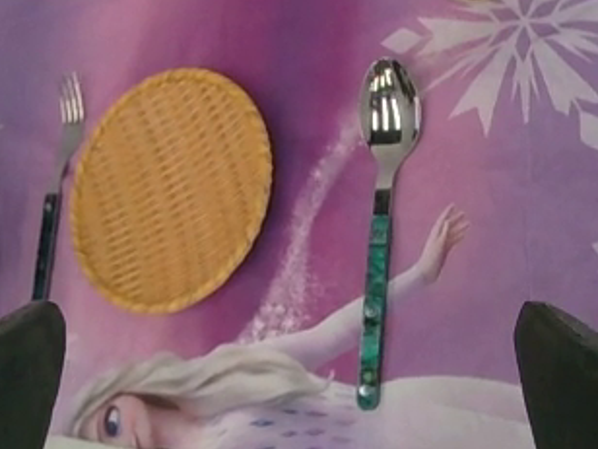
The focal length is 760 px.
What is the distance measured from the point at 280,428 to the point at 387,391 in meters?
0.074

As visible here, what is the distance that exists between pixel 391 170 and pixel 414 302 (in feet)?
0.276

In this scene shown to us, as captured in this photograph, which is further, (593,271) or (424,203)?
(424,203)

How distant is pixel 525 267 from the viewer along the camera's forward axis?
42.2 centimetres

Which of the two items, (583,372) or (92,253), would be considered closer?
(583,372)

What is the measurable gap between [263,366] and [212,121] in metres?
0.177

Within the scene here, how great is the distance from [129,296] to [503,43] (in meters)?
0.303

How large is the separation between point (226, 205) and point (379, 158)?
0.373ft

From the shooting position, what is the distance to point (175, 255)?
53.8cm

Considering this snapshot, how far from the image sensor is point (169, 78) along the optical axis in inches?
22.14

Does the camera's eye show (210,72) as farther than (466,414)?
Yes

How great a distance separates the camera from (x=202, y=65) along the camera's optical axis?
0.572 meters

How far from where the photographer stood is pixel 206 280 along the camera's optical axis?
0.509 meters

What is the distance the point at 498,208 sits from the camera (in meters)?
0.437

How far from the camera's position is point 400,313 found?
0.453 meters

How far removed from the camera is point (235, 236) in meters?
0.510

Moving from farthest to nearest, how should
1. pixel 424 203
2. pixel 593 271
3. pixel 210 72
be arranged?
pixel 210 72
pixel 424 203
pixel 593 271

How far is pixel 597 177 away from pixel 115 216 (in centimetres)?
34.2

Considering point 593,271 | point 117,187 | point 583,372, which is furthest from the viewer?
point 117,187

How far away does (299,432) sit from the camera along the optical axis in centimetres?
46.7

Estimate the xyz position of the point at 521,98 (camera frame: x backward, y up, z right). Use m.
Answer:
(-0.441, 0.074, 0.130)

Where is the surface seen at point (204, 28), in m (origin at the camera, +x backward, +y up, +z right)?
(-0.579, 0.150, -0.072)

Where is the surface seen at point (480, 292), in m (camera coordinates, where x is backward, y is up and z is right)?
(-0.432, -0.039, 0.103)
